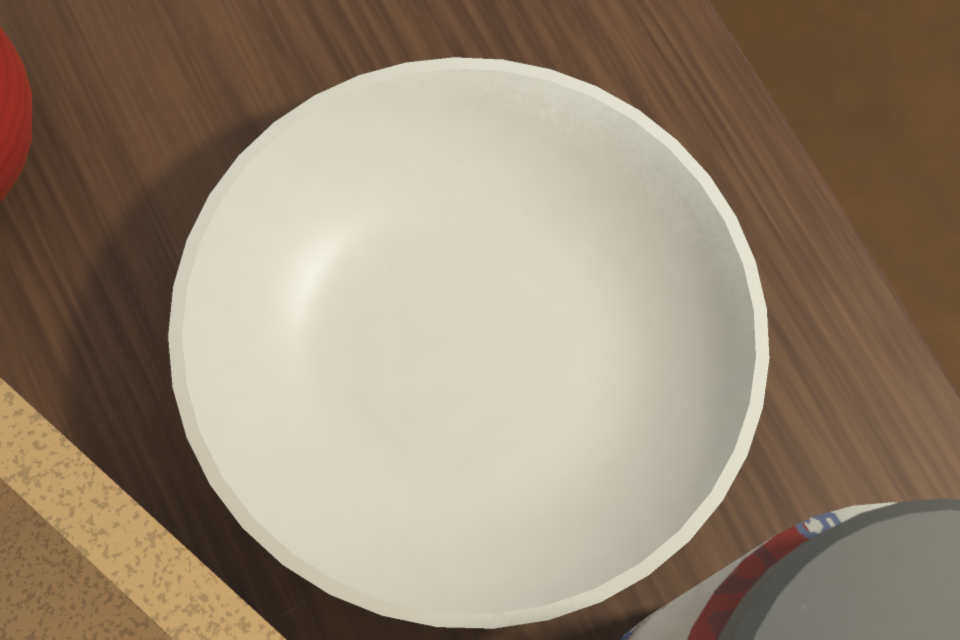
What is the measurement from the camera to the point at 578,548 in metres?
0.295

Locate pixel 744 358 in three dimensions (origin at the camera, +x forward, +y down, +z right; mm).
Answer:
(301, 9, 60)

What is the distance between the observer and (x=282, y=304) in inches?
12.44

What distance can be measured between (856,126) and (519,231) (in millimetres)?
776

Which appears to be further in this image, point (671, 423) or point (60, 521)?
point (671, 423)

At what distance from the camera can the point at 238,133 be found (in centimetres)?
33.9

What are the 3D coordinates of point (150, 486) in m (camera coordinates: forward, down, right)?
(0.309, 0.039, -0.076)

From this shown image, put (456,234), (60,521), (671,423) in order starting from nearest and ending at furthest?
(60,521) < (671,423) < (456,234)

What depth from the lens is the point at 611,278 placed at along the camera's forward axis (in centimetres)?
32.6

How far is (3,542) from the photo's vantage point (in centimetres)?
29.8

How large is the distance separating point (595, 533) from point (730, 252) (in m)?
0.071

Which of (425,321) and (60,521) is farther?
(425,321)

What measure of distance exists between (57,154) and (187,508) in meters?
0.097

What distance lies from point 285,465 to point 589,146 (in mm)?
105

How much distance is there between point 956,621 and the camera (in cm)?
17.6

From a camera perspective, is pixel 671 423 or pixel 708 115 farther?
pixel 708 115

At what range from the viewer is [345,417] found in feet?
1.026

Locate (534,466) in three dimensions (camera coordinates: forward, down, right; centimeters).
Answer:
(31.1, 3.4, 1.3)

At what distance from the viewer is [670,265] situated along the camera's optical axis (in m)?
0.319

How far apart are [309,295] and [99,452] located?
61 millimetres

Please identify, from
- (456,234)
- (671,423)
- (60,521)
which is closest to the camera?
(60,521)

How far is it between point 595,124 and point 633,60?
0.135ft

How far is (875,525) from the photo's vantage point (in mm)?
179
